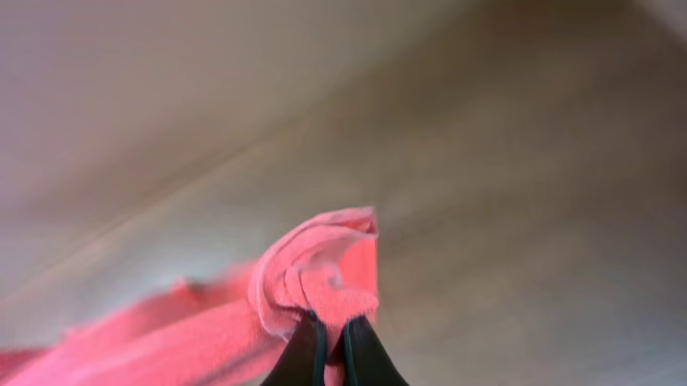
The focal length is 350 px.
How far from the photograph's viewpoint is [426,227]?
472 mm

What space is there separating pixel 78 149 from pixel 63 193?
10.8 centimetres

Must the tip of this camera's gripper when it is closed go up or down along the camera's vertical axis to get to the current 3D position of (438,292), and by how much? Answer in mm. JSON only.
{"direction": "down", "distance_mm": 93}

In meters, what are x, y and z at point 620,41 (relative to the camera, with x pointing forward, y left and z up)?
(0.470, -0.383, 0.205)

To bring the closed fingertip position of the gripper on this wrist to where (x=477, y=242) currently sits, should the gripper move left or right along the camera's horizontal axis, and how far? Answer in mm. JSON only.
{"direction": "right", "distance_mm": 176}

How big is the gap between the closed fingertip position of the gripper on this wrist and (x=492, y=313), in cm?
38.6

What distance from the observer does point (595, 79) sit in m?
0.464

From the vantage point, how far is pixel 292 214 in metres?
0.542

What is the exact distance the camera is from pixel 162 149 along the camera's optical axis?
1.689ft

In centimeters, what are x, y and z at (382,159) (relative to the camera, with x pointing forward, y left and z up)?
(52.5, -6.4, 4.9)

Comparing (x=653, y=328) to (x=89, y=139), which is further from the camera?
(x=89, y=139)

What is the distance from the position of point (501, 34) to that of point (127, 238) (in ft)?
2.373

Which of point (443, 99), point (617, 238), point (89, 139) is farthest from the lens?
point (443, 99)

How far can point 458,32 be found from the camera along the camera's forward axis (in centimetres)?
55.1

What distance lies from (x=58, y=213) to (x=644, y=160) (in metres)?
0.829

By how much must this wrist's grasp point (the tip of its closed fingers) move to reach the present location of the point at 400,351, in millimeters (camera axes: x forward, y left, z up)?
(340, -76, -165)

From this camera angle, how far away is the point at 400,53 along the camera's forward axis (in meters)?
0.547

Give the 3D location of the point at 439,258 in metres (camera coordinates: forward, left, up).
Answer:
(0.454, -0.130, -0.088)

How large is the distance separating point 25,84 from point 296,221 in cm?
35.0

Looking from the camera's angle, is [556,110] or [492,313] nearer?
[492,313]

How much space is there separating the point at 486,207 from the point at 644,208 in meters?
0.171

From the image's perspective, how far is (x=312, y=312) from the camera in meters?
0.085

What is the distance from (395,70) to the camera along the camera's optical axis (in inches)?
22.27

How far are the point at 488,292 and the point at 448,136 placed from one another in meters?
0.219

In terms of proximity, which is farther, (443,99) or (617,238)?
(443,99)

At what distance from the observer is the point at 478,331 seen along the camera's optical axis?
41.4 centimetres

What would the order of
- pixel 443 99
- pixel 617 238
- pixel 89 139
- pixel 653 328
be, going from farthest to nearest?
pixel 443 99, pixel 89 139, pixel 617 238, pixel 653 328
